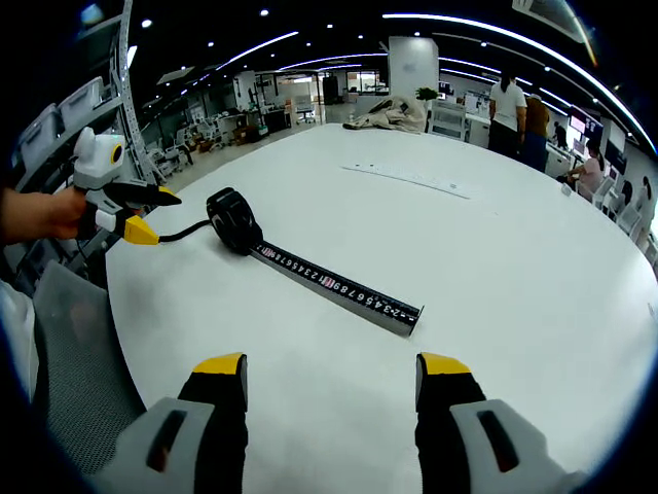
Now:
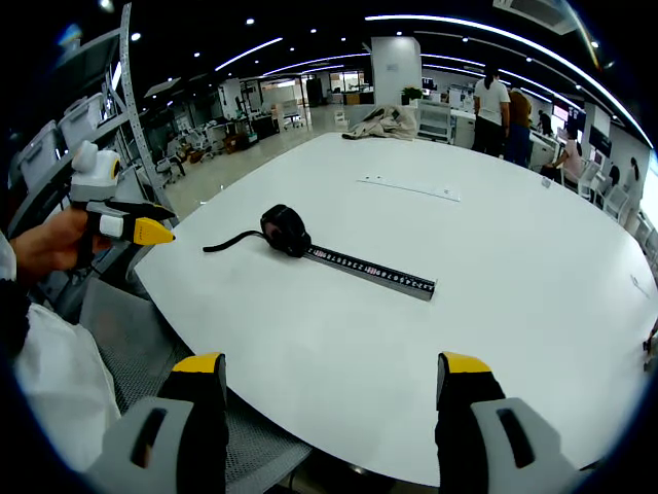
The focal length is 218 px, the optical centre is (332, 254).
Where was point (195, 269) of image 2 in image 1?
[148, 259]
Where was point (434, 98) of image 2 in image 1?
[449, 101]
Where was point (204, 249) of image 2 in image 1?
[160, 238]
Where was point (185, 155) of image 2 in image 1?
[195, 145]
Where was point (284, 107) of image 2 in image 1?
[298, 103]
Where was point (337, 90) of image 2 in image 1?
[353, 89]
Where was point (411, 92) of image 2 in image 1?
[426, 92]
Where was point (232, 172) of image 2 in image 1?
hidden
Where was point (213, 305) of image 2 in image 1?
[149, 302]
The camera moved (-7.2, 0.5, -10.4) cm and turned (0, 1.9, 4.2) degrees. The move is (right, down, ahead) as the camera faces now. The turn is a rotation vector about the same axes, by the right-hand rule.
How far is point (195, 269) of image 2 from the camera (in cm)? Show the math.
Match in image 1: (148, 259)
Lens distortion: too large to triangulate
Depth ≈ 40.7 cm
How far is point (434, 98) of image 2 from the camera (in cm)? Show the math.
Match in image 1: (449, 101)
Lens distortion: too large to triangulate
Depth ≈ 377.7 cm
